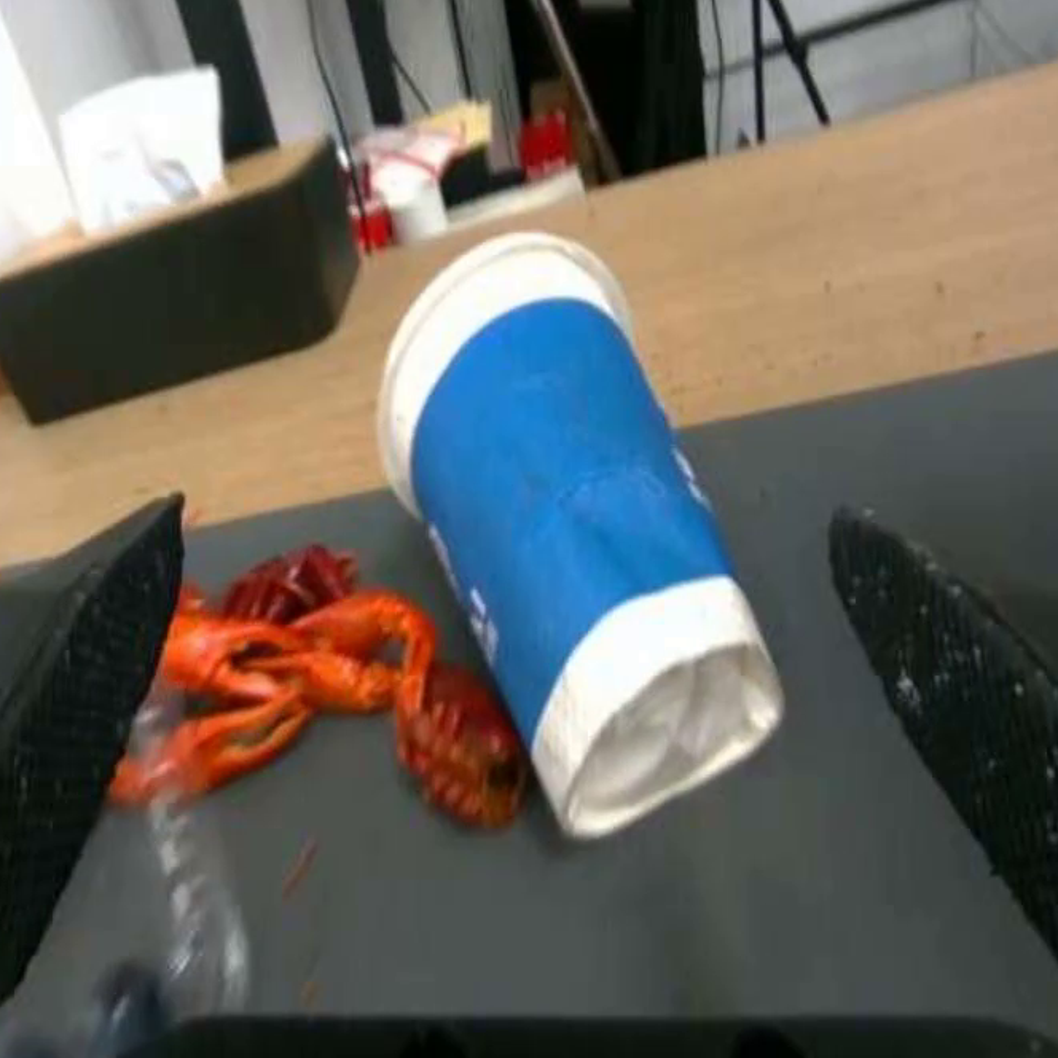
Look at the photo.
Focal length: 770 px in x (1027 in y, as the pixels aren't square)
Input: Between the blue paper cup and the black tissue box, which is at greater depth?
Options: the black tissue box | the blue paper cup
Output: the black tissue box
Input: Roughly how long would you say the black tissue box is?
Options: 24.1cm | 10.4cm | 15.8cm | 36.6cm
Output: 24.1cm
